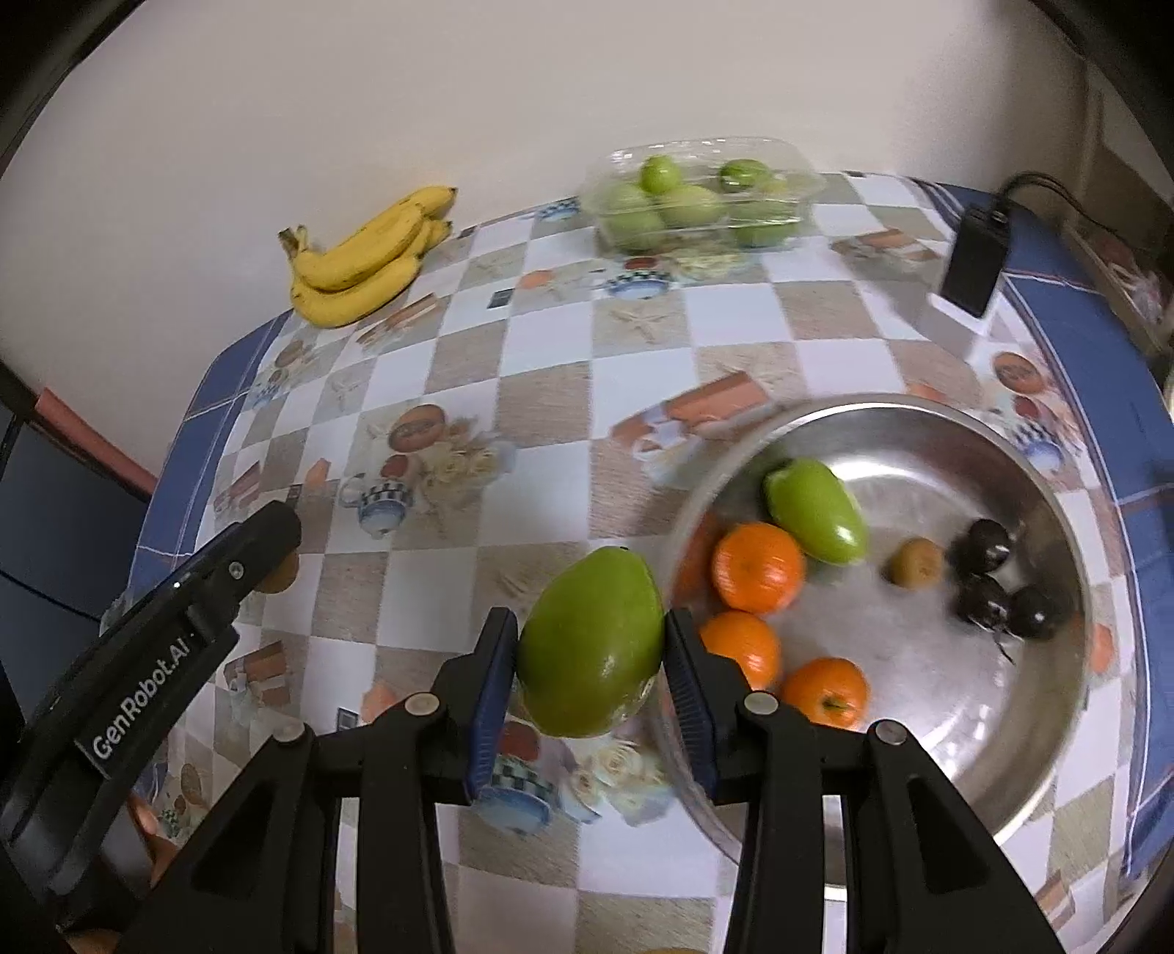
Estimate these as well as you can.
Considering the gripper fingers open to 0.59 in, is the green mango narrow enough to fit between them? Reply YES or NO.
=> NO
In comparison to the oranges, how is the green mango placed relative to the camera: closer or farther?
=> closer
